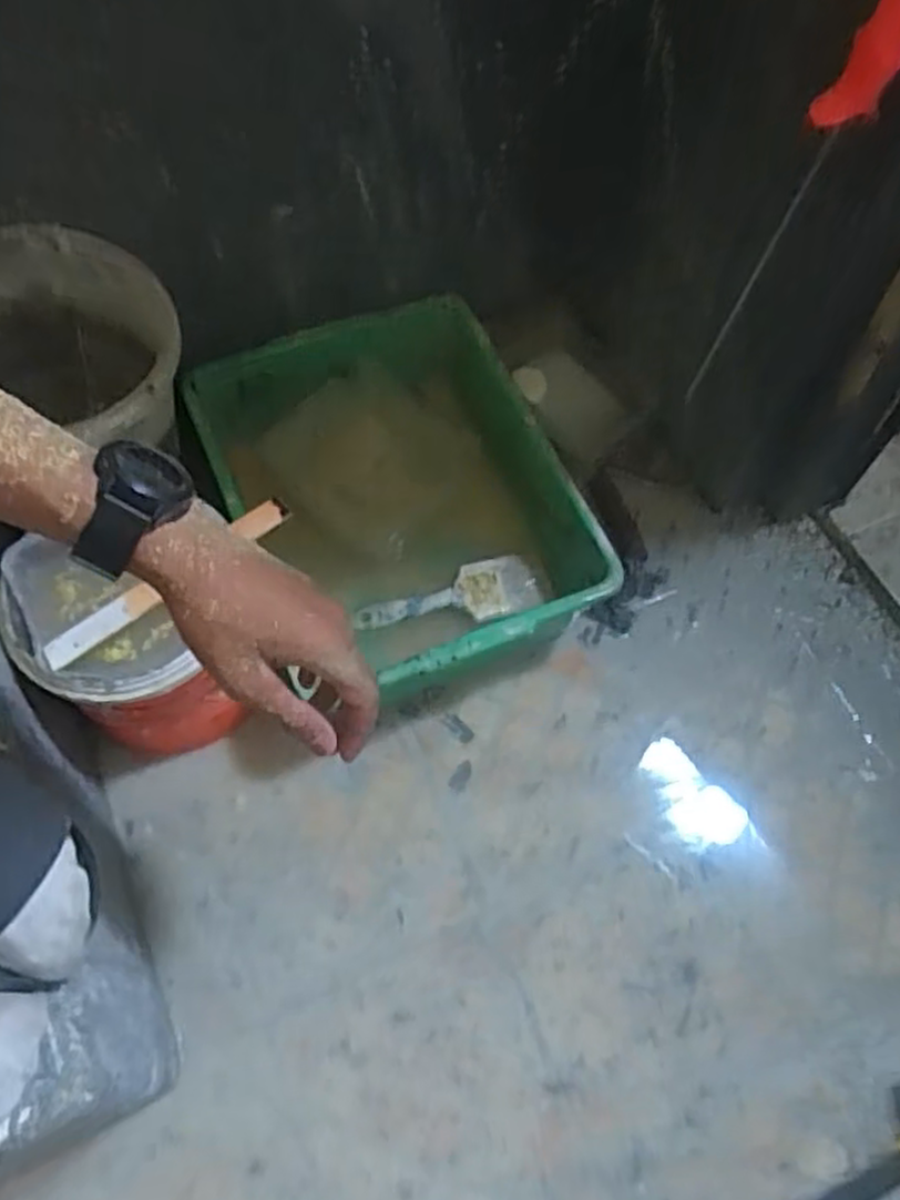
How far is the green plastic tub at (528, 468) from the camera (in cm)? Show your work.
Edge pixels: (294, 333), (487, 661)
Physical span: about 38.0 cm
Apparent span = sqrt((487 - 294)^2 + (661 - 333)^2) = 381 px
Focal length: about 850 px
Depth = focal length * physical span / apparent span = 850 * 38.0 / 381 = 84.8 cm
